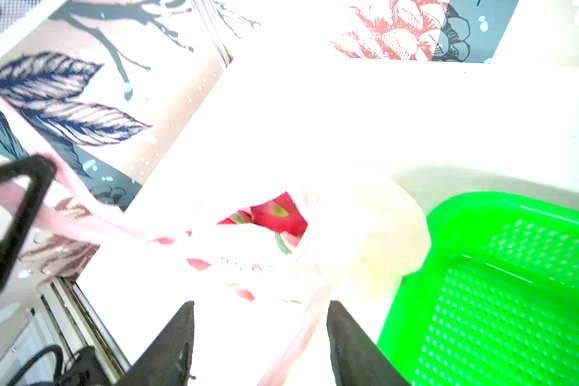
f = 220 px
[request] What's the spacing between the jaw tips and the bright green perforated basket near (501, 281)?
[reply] The bright green perforated basket near (501, 281) is 326 mm away.
